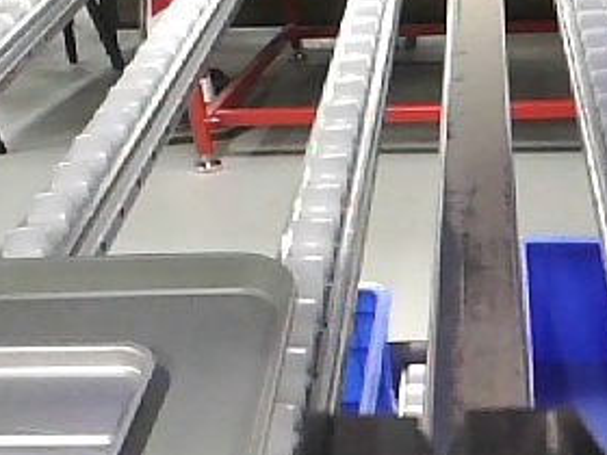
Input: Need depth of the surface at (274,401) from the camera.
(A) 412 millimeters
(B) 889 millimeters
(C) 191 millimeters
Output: A
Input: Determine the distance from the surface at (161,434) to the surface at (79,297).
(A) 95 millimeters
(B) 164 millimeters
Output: A
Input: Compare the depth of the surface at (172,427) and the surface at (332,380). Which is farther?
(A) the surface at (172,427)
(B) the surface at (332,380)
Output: B
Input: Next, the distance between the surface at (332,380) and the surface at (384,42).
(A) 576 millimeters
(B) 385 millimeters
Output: B
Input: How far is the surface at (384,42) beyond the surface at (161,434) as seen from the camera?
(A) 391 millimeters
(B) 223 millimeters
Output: A
